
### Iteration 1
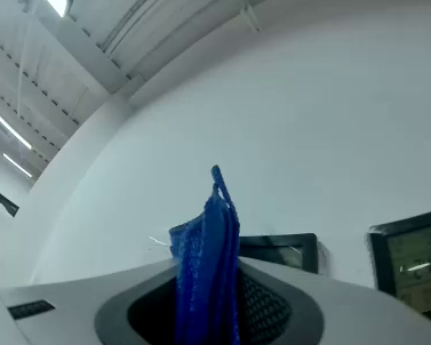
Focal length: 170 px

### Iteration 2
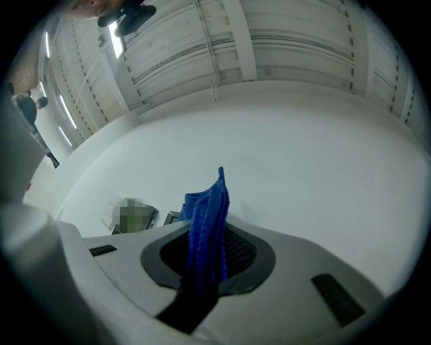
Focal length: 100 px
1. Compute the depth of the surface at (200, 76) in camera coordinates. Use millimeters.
1021
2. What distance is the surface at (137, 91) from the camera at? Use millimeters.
1175
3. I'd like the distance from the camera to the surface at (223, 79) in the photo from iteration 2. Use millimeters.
1027
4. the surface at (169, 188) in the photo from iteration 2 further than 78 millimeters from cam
Yes
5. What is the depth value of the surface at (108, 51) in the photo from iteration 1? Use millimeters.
1362
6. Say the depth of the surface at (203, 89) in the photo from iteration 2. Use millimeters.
1135
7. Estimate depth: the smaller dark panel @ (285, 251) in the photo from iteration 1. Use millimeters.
100
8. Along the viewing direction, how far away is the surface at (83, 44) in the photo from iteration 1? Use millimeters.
1194
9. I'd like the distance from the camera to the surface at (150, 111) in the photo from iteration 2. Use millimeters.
1086
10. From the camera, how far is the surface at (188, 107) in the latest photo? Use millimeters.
852
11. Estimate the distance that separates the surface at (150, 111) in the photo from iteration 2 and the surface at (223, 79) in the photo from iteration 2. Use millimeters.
1023
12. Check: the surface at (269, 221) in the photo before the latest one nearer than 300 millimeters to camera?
Yes
